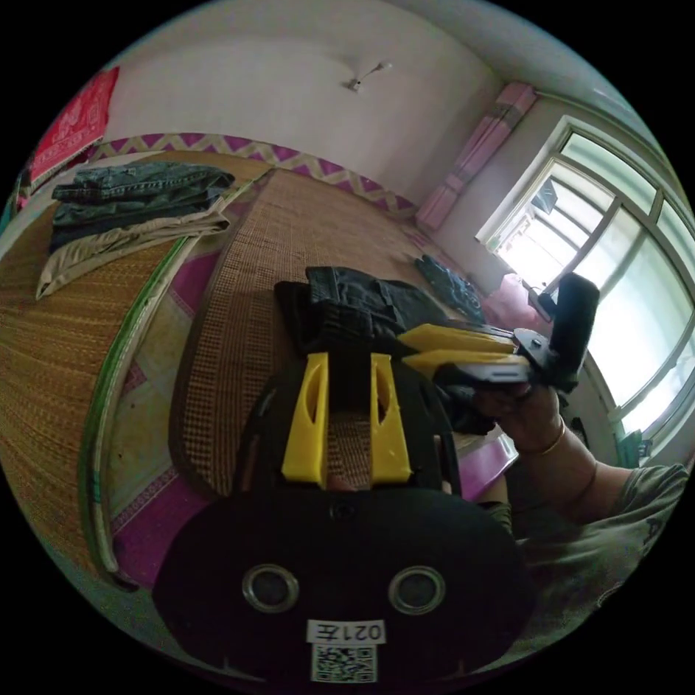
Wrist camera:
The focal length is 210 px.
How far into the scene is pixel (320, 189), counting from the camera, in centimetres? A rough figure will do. Roughly 117 cm from the viewpoint.
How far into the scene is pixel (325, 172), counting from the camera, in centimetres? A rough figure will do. Roughly 147 cm from the viewpoint.
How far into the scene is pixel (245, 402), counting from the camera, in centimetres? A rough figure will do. Roughly 21 cm from the viewpoint.
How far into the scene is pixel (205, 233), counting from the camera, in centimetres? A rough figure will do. Roughly 34 cm from the viewpoint.
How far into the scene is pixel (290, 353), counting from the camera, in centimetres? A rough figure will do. Roughly 29 cm from the viewpoint.
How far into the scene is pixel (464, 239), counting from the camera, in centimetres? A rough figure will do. Roughly 152 cm from the viewpoint.
